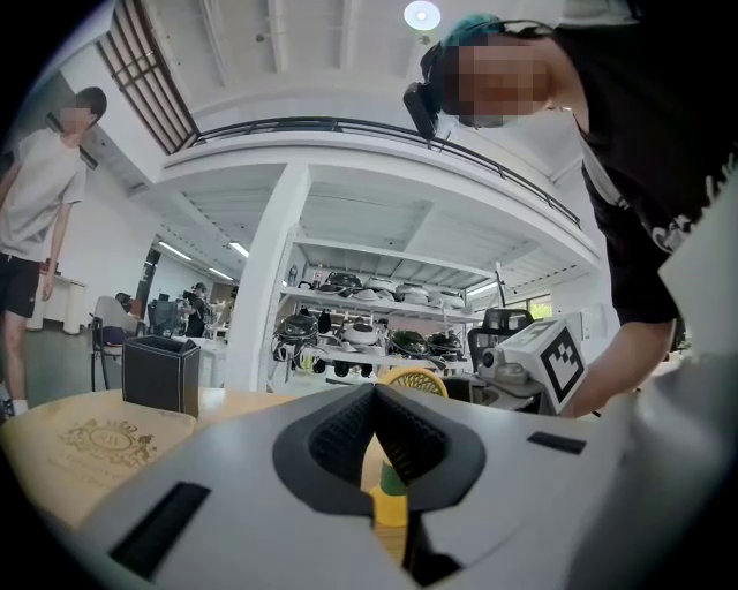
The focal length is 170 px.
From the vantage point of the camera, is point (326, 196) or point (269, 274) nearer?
point (269, 274)

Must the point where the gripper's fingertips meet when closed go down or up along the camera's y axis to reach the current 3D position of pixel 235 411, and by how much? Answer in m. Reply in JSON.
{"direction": "down", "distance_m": 0.173}

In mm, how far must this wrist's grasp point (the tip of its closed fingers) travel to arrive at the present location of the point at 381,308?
1322

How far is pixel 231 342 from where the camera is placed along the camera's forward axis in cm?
103.1

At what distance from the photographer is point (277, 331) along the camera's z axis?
48.34 inches

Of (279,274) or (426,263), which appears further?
(426,263)

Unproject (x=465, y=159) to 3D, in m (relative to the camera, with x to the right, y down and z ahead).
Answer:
(1.442, -2.052, 2.044)

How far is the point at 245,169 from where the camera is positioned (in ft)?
4.723

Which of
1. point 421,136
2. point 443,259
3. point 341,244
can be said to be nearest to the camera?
point 341,244

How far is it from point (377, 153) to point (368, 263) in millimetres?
1185

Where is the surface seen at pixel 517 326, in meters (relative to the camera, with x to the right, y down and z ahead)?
(1.017, 0.220, 0.984)

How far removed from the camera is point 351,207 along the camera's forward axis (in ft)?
7.867

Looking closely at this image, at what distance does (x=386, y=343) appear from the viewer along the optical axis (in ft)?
5.276

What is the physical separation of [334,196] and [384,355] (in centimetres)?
210.5

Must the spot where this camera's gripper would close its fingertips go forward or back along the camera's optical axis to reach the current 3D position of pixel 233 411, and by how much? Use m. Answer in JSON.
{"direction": "forward", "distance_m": 0.135}

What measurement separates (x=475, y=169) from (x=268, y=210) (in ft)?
7.260

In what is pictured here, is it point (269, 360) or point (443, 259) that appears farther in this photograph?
point (443, 259)

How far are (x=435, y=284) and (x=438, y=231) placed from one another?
3.492 feet

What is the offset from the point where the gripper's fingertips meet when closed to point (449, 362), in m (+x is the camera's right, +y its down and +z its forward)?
(0.635, 0.495, 1.181)

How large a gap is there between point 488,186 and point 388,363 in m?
2.245

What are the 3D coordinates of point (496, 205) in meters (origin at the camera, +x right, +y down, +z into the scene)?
(1.442, -1.021, 1.601)

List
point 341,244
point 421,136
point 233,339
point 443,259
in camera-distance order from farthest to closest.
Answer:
point 443,259, point 421,136, point 341,244, point 233,339

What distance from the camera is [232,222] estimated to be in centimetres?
285.0

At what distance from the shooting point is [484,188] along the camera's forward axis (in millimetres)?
1630

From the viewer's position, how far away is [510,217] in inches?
66.04

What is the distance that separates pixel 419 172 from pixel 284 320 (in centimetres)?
190.3

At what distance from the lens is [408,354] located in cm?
139.4
